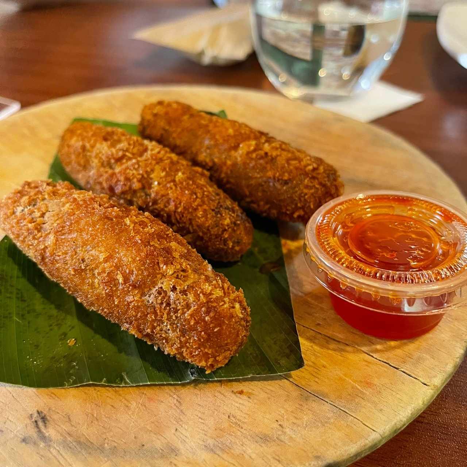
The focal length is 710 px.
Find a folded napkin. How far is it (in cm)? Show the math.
Position in the image: (206, 35)
Endpoints: (132, 37), (250, 34)
Apparent size = sqrt((250 - 132)^2 + (37 - 34)^2) = 118 px
Actual size ≈ 7.9 cm
Depth = focal length * actual size / apparent size = 710 * 7.9 / 118 = 47.5 cm
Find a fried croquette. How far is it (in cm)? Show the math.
Position in the image: (245, 160)
Endpoints: (143, 111), (326, 201)
Apparent size = sqrt((326 - 143)^2 + (201 - 111)^2) = 204 px
Actual size ≈ 9.4 cm
Depth = focal length * actual size / apparent size = 710 * 9.4 / 204 = 32.7 cm
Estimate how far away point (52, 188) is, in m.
0.30
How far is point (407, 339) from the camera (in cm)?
28.1
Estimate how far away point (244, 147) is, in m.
0.33
